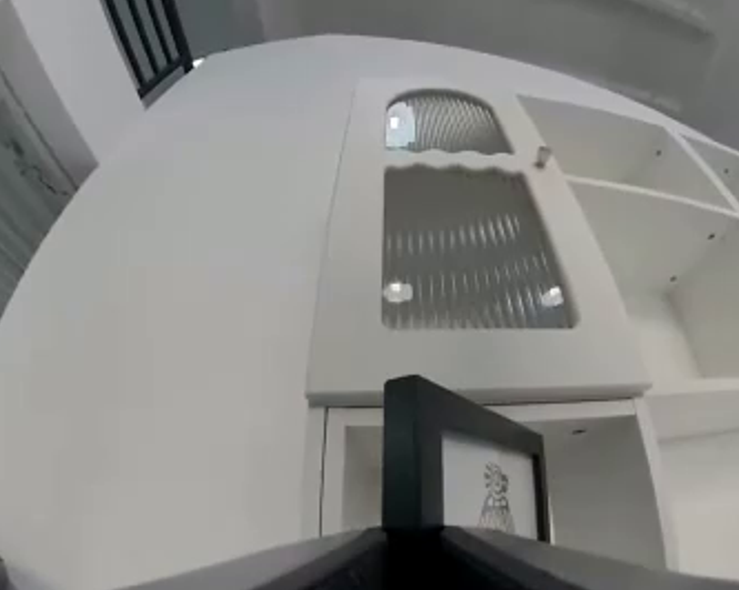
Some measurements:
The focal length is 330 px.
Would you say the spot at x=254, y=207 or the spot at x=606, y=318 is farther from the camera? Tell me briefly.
Probably the spot at x=254, y=207.
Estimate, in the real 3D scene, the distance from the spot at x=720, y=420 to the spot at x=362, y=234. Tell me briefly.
Looks like 58 cm.
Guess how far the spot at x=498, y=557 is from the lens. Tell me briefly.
Around 7 cm.
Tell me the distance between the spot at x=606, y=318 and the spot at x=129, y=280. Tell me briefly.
About 93 cm, straight-line.
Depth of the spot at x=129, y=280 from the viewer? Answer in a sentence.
I'd say 75 cm.
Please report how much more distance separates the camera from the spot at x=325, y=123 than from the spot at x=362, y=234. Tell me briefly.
75 cm more distance.
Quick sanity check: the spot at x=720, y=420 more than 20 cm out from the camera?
yes
